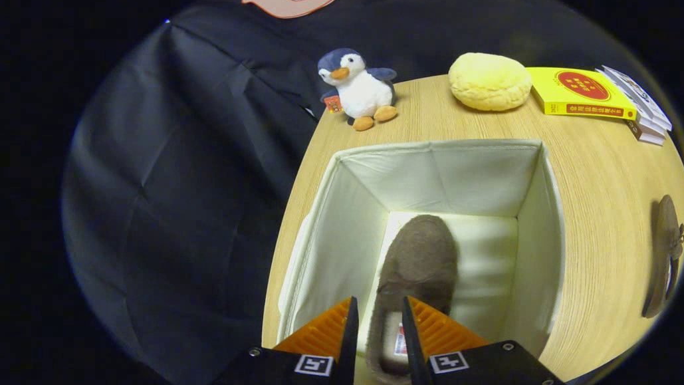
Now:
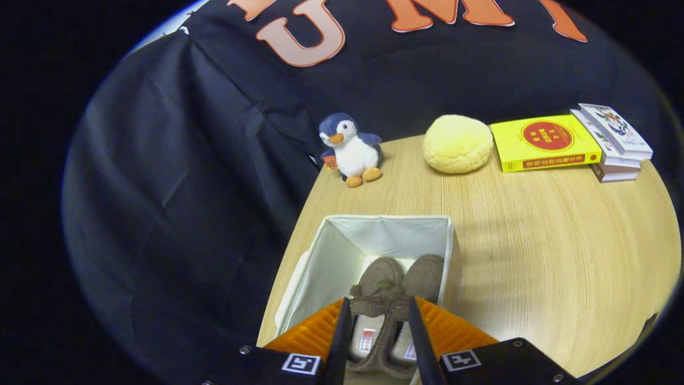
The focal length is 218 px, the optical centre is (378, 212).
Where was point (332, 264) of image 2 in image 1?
[347, 227]
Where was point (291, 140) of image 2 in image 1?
[284, 93]
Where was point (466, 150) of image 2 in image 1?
[507, 84]
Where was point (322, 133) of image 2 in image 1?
[322, 70]
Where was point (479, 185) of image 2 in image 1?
[522, 125]
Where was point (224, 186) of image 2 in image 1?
[210, 152]
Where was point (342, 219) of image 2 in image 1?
[362, 154]
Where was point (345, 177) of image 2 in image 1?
[352, 120]
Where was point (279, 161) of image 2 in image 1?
[272, 117]
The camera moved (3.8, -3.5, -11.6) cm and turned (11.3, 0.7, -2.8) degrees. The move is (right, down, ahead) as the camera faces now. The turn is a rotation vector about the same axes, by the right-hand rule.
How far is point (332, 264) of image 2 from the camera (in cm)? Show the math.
Same point in image 1: (347, 227)
Lens distortion: too large to triangulate
Estimated depth ≈ 34.1 cm
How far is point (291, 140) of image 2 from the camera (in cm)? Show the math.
Same point in image 1: (284, 93)
Lens distortion: too large to triangulate
Estimated depth ≈ 90.0 cm
